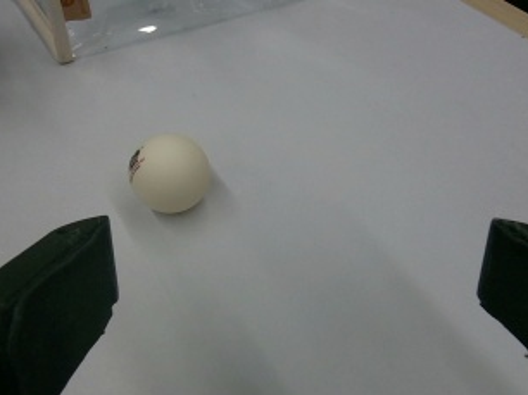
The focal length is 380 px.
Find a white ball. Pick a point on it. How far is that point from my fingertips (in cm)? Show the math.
Where the fingertips would meet: at (294, 228), depth ≈ 11.2 cm
White ball: at (169, 164), depth ≈ 17.1 cm
Ahead = object depth - fingertip depth = 17.1 - 11.2 = 5.9 cm
Right of the fingertips ≈ -5.2 cm
Down from the fingertips ≈ -2.6 cm
Straight-line distance = √(ahead² + right² + down²) = √(5.9² + (-5.2)² + (-2.6)²) = 8.3 cm
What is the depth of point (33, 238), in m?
0.182
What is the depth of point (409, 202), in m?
0.214
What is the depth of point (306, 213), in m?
0.204
